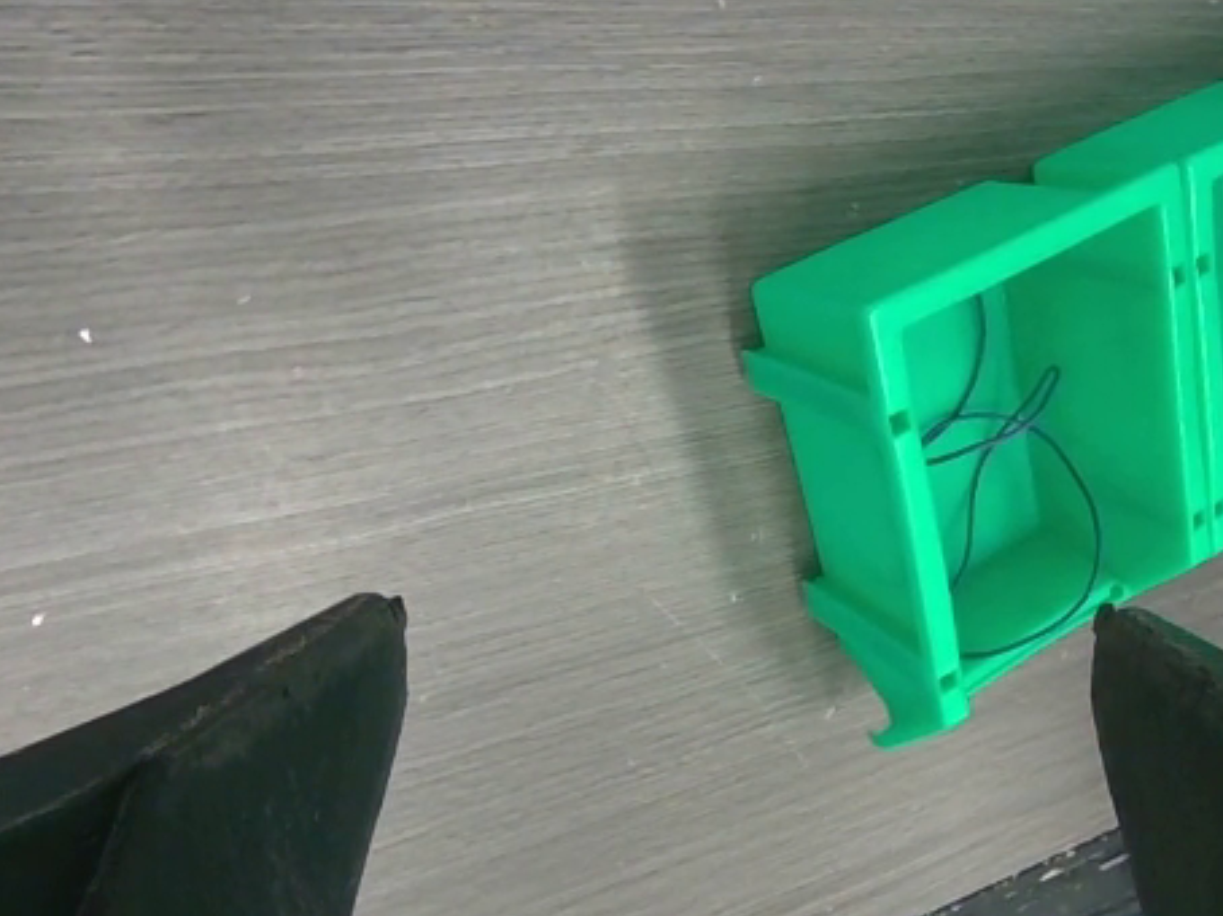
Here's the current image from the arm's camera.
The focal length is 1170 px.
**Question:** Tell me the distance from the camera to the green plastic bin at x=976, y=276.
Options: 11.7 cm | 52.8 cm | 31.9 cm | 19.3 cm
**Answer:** 31.9 cm

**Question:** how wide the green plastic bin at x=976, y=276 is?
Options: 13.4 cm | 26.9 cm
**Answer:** 13.4 cm

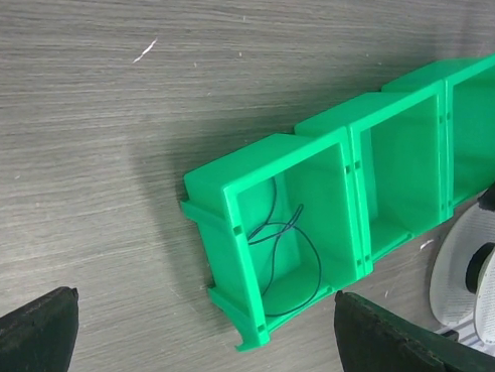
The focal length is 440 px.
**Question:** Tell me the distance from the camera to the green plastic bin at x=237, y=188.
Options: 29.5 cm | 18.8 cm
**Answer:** 29.5 cm

